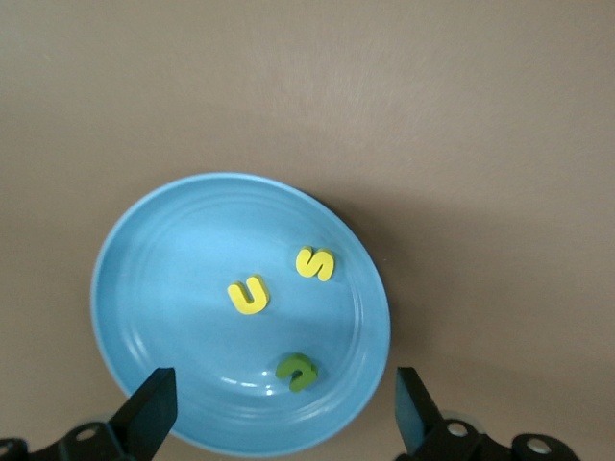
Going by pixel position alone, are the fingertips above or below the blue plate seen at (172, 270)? below
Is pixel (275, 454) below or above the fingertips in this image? below
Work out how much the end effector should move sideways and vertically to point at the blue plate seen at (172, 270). left: 8.4 cm / up: 3.0 cm
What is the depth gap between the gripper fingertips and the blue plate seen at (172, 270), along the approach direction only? 9.1 cm
